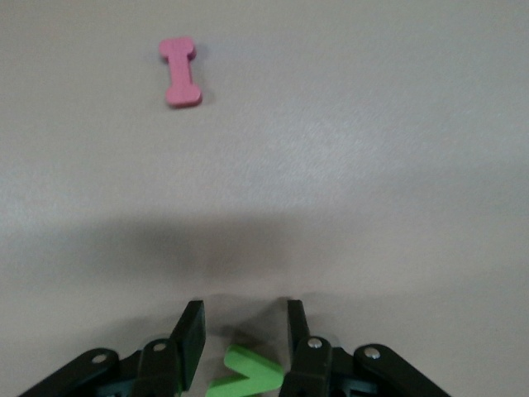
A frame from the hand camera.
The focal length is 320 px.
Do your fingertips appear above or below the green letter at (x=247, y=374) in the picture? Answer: above
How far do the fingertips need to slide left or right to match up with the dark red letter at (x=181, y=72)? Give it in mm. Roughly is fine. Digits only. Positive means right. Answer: -29
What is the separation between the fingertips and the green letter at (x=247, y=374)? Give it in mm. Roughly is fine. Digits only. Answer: 27
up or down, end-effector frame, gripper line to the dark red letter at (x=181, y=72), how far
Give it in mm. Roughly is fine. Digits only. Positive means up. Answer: 120
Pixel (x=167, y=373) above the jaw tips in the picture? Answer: no
